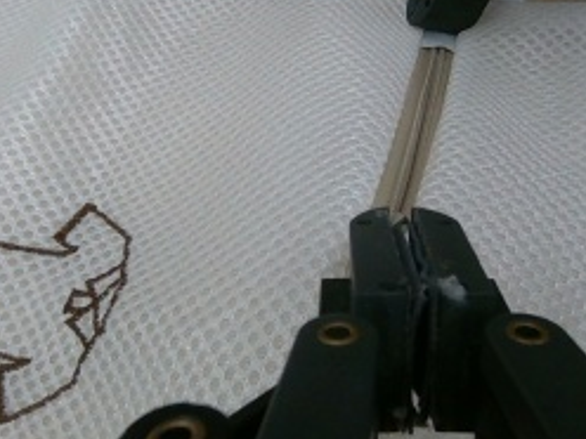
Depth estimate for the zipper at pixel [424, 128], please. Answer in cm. around 16.8 cm
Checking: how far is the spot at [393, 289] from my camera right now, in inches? around 3.2 in
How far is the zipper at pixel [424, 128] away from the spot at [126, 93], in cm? around 10.3 cm
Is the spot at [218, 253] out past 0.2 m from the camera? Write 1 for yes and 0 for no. 0
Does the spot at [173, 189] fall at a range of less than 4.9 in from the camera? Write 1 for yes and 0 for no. 0
